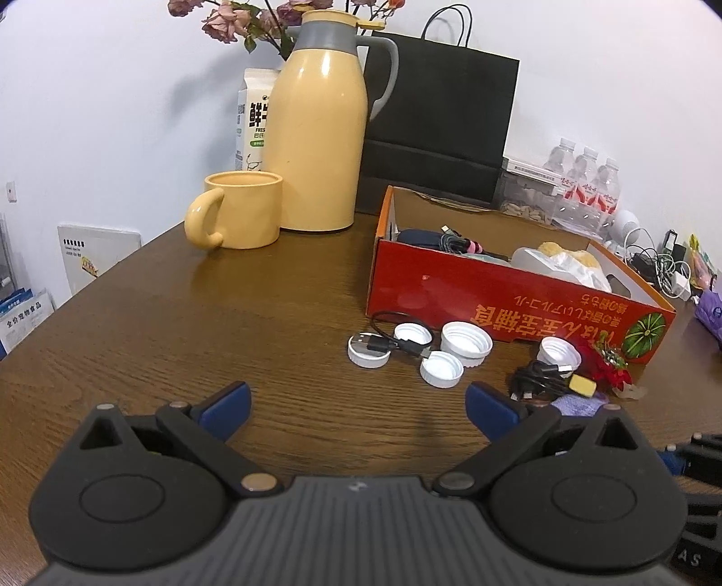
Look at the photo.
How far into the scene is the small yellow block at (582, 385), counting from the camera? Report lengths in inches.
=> 8.0in.
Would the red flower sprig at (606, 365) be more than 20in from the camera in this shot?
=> No
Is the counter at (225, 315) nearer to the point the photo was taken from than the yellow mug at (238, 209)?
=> Yes
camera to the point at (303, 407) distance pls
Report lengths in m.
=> 0.190m, roughly.
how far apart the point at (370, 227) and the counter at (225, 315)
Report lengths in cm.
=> Somewhere around 28.9cm.
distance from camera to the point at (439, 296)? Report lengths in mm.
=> 258mm, roughly.
